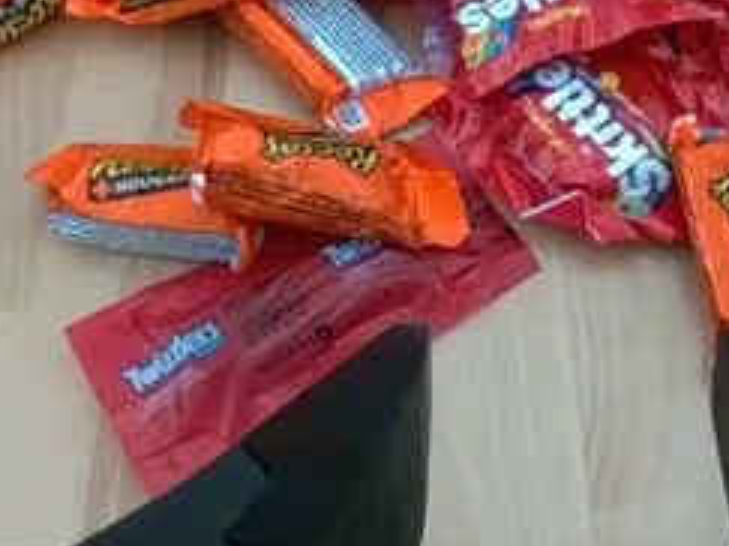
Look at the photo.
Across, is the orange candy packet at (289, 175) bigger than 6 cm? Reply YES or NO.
NO.
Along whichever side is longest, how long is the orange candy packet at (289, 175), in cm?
About 7.1 cm.
